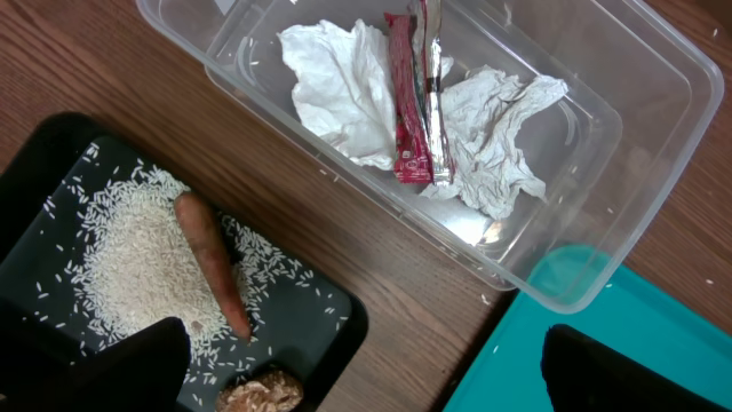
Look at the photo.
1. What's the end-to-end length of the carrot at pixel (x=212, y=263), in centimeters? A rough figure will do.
roughly 12 centimeters
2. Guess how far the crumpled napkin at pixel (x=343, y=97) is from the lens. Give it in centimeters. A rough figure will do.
roughly 29 centimeters
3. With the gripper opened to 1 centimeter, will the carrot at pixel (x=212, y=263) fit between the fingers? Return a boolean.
false
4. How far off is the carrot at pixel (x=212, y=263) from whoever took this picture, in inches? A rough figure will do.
roughly 11 inches
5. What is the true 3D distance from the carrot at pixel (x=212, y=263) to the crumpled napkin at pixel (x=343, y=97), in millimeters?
roughly 162 millimeters
